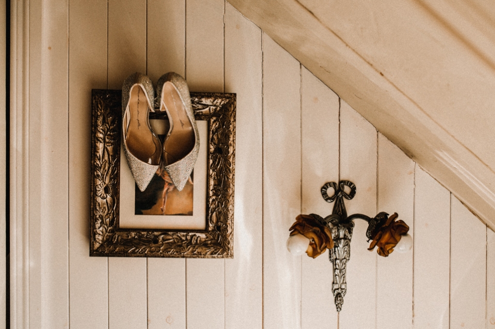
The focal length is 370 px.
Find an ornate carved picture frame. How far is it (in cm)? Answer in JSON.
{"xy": [111, 185], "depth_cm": 73.2}
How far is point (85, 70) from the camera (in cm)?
73.9
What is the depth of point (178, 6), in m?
0.738
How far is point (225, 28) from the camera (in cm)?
74.2
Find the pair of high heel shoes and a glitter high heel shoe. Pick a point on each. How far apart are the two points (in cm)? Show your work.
Pair of high heel shoes: at (148, 140), depth ≈ 72.0 cm
Glitter high heel shoe: at (139, 129), depth ≈ 71.3 cm
Difference across the image ≈ 2.5 cm
Depth difference = 72.0 - 71.3 = 0.7 cm
Distance = √(difference across the image² + depth difference²) = √(2.5² + 0.7²) = 2.6 cm
